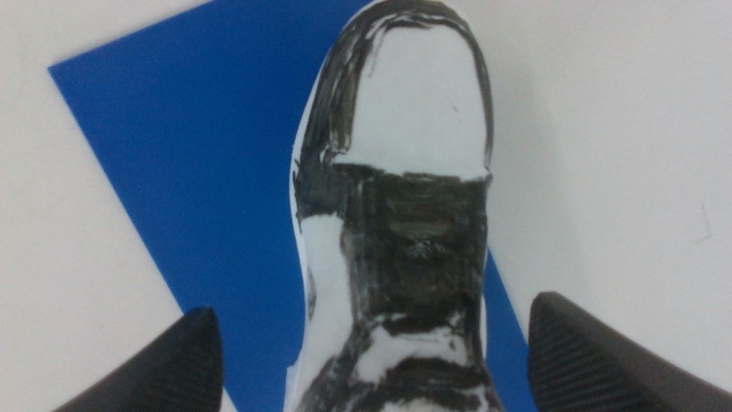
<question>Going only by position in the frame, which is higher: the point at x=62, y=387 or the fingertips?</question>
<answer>the fingertips</answer>
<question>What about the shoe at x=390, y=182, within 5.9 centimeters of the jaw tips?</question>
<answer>yes</answer>
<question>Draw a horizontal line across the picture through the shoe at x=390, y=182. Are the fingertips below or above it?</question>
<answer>below</answer>
